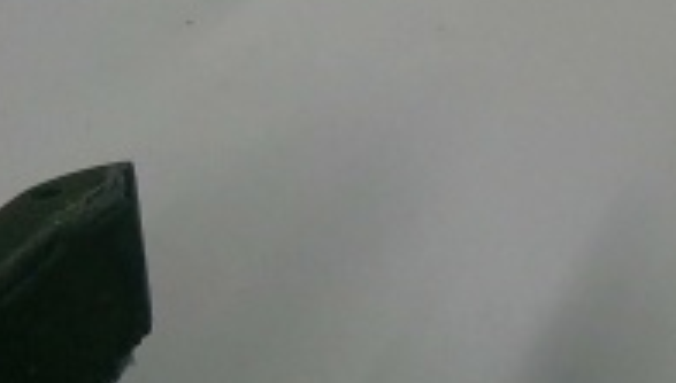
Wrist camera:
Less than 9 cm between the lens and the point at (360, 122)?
no

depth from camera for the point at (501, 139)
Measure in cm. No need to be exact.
The depth is 18 cm.

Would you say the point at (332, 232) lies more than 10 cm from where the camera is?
yes

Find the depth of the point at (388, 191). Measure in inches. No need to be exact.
About 7 in.

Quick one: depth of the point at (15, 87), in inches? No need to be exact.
Approximately 7 in.

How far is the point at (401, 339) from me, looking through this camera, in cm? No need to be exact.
Around 15 cm.

